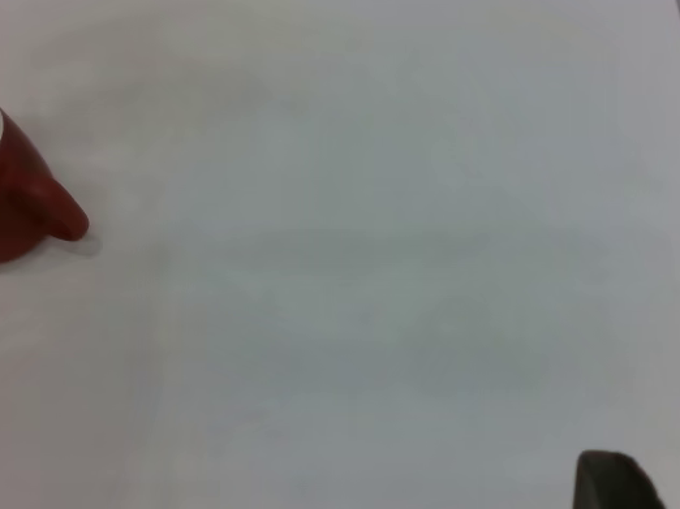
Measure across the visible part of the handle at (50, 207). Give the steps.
Actual size ~ 2.4 cm
Edges: (39, 217), (68, 192)
Apparent size = sqrt((68 - 39)**2 + (217 - 192)**2) = 38 px
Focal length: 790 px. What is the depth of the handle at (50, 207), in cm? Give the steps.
Distance = focal length * actual size / apparent size = 790 * 2.4 / 38 = 49.9 cm
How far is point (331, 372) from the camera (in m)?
0.511
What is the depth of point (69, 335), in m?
0.526
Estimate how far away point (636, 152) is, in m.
0.601
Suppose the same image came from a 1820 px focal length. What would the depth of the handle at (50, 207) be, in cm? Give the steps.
Distance = focal length * actual size / apparent size = 1820 * 2.4 / 38 = 114.9 cm
